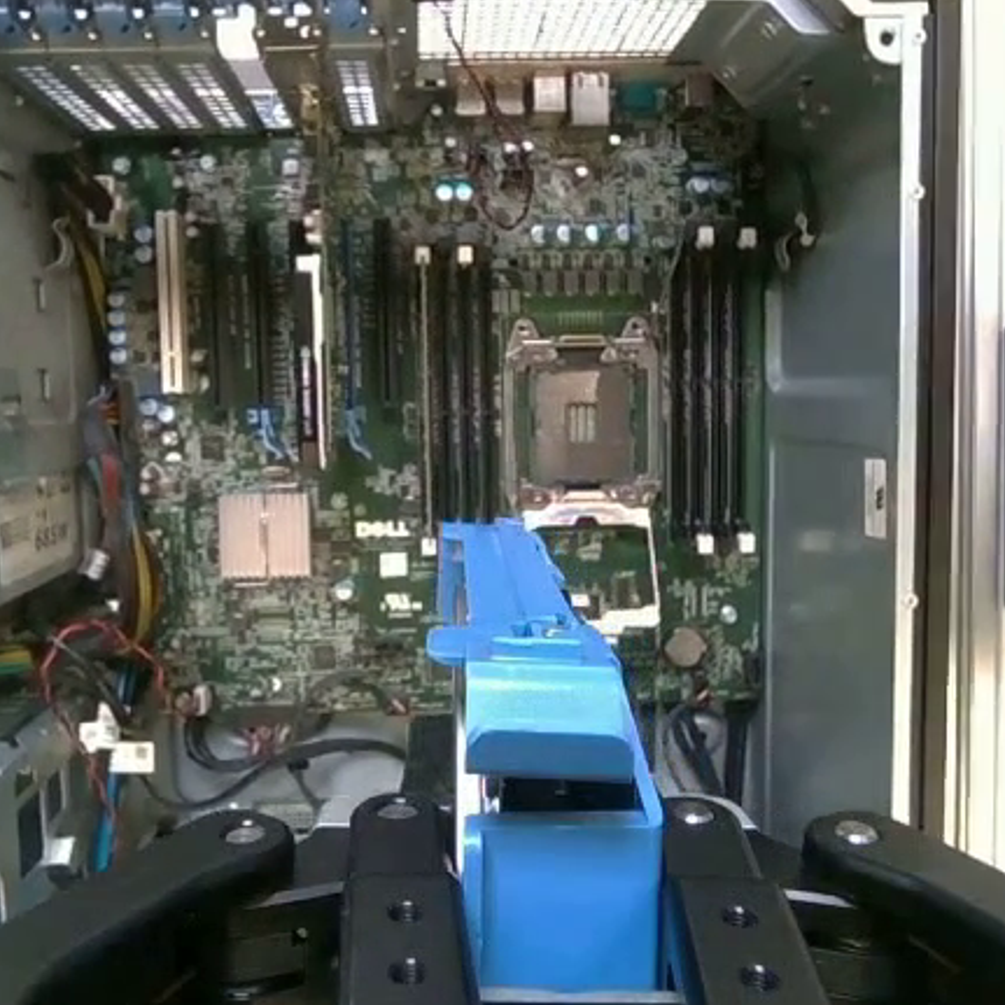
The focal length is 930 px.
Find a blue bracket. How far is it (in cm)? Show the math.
Pixel: (549, 717)
Endpoints: (466, 769), (639, 743)
Span in the image = √((639 - 466)² + (769 - 743)²) = 175 px
Physical span ≈ 2.0 cm
Distance = focal length × physical span / span in the image = 930 × 2.0 / 175 = 10.6 cm
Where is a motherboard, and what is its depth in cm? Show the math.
Pixel: (367, 355)
Endpoints: (129, 425), (759, 386)
Span in the image = √((759 - 129)² + (425 - 386)²) = 631 px
Physical span ≈ 31.6 cm
Distance = focal length × physical span / span in the image = 930 × 31.6 / 631 = 46.6 cm
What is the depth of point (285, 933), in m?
0.10
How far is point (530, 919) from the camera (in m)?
0.10
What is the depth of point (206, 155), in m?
0.45
